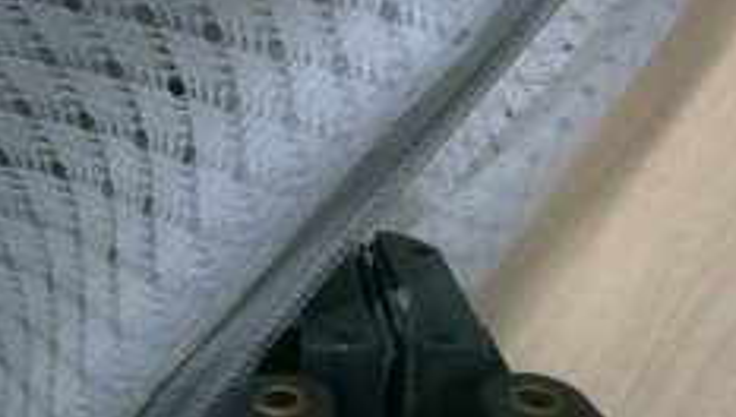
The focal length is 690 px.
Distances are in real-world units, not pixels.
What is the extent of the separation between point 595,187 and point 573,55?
0.076 feet

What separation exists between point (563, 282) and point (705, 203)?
3.1 centimetres

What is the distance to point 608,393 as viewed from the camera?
0.381 feet

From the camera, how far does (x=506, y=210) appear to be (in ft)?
0.36

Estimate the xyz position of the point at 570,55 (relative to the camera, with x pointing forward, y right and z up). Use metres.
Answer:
(0.119, 0.033, 0.025)

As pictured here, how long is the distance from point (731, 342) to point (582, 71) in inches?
2.06

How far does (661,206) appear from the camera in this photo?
0.13 m

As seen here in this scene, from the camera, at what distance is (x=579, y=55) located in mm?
119

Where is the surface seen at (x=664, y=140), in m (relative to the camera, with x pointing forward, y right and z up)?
(0.134, 0.055, 0.013)

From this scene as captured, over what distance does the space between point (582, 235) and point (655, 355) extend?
0.02 metres

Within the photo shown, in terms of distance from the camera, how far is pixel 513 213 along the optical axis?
0.11 meters

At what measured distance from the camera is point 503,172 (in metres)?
0.11

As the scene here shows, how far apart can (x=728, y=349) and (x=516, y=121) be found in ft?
0.17

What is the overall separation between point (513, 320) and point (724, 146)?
5.6 centimetres

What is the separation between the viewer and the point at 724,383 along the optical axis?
0.385 ft

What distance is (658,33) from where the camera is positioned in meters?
0.13

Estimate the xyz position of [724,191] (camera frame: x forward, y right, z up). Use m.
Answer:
(0.131, 0.065, 0.003)

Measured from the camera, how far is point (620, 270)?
12.4 cm
